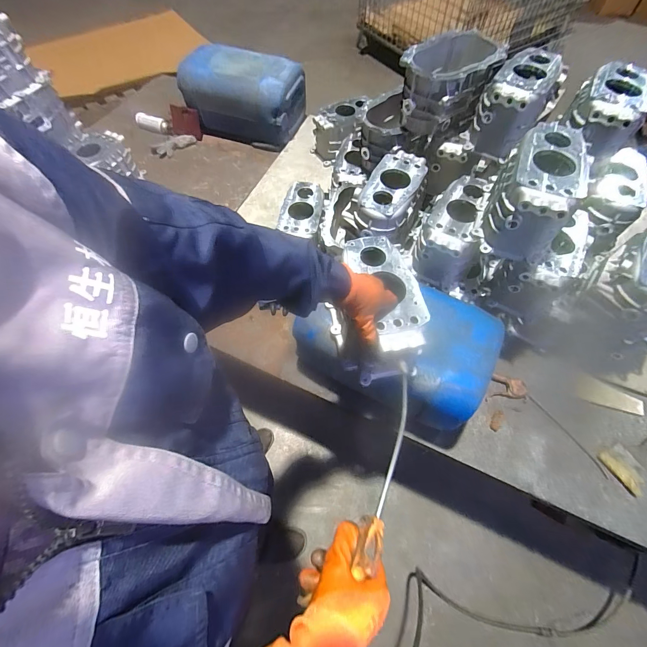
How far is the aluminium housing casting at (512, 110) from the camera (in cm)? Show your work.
Edge pixels: (555, 53), (474, 152)
Real size ≈ 32.5 cm
Size in pixels = √((555 - 474)² + (152 - 53)²) = 128 px
Focal length ≈ 330 px
Distance from the camera = focal length × real size / size in pixels = 330 × 32.5 / 128 = 83.8 cm
